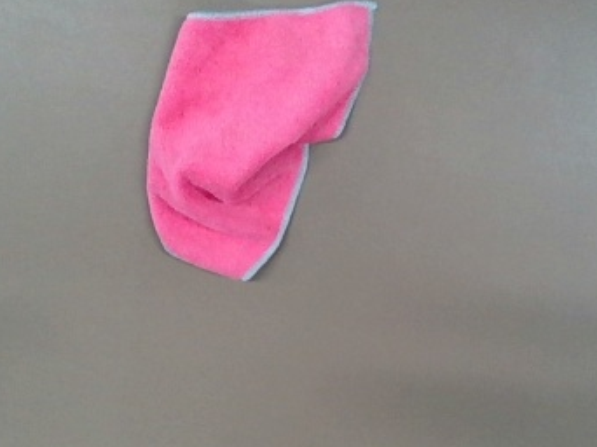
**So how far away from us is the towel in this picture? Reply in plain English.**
About 54.0 cm.

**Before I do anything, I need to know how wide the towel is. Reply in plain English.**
Around 13.0 cm across.

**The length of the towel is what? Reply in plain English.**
About 22.0 cm, I think.

